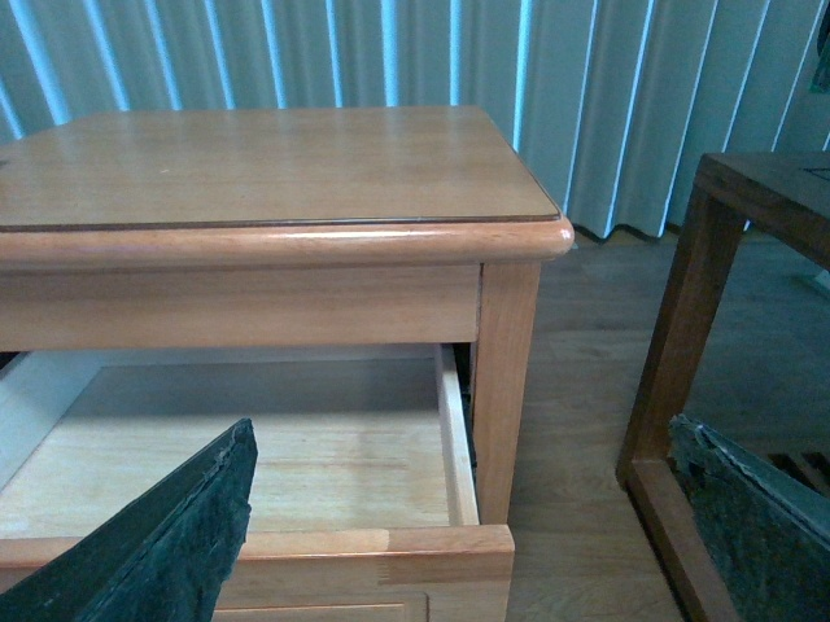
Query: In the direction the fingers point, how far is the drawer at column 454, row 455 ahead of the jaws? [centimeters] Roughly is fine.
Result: 16 centimeters
